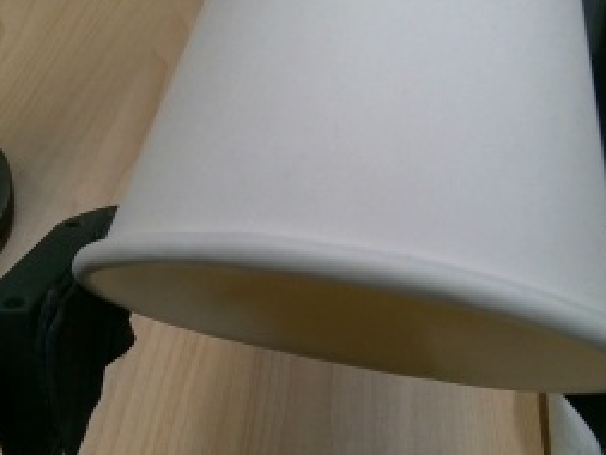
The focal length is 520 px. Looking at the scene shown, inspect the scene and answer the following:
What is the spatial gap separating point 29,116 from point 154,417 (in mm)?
177

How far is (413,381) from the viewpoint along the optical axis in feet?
0.82

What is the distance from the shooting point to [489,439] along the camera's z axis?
0.24m

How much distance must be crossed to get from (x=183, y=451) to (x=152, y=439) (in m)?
0.01

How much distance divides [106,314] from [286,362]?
0.16 metres

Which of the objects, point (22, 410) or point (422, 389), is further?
point (422, 389)

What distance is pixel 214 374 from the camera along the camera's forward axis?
0.721 feet

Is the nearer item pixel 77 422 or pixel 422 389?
pixel 77 422

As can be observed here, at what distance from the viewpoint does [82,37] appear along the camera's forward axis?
322 millimetres

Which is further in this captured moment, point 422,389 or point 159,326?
point 422,389

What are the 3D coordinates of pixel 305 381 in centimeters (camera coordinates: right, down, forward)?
(0.1, 6.9, 23.2)

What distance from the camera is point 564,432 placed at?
0.819 feet

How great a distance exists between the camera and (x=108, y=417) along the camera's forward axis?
0.20 metres

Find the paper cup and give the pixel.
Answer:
[391, 147]

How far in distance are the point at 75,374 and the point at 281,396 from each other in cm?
16.0

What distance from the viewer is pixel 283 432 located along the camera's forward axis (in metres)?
0.21

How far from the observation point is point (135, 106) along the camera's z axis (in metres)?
0.30

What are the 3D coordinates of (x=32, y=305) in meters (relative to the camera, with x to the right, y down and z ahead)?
(-0.035, 0.010, 0.065)
